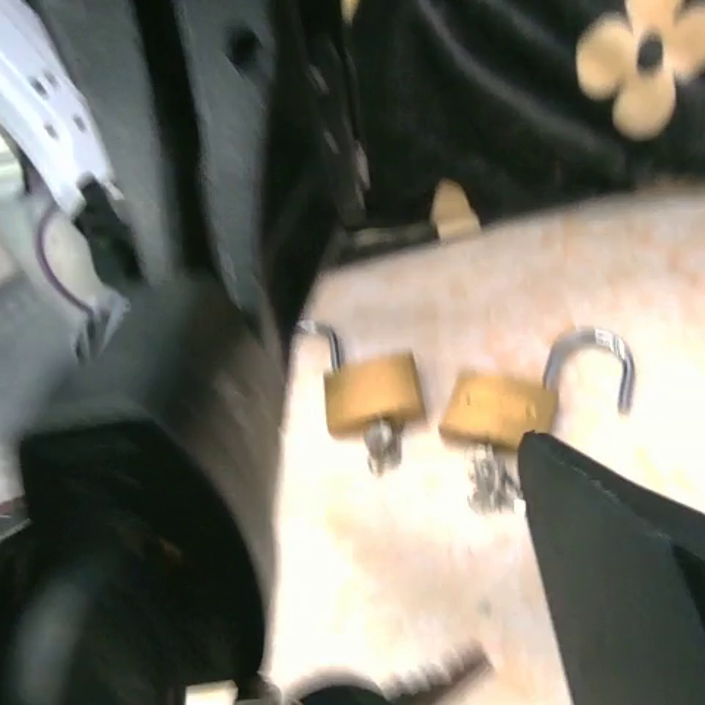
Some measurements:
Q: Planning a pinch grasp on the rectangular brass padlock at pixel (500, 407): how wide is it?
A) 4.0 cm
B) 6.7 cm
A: B
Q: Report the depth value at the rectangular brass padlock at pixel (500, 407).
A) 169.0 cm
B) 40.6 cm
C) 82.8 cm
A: B
